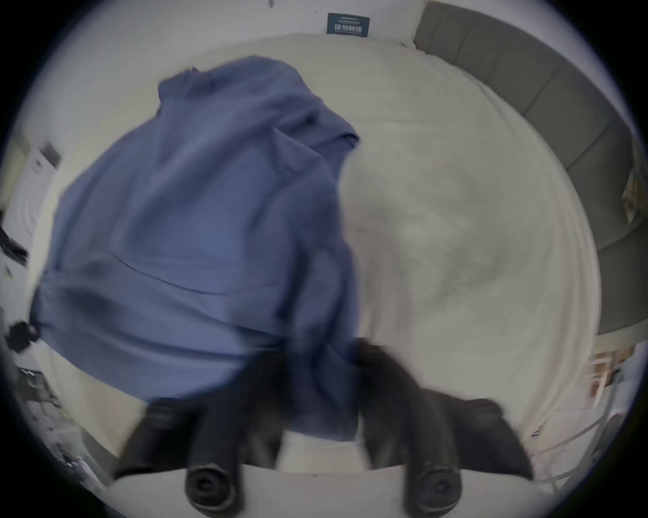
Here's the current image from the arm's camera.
Would the spot at [197, 366] be more than 50 mm from the camera in this shot?
yes
Would the spot at [441, 332] be more than 240 mm from the camera in this shot?
no
Would the spot at [393, 159] be more than 300 mm from the camera in this shot?
no
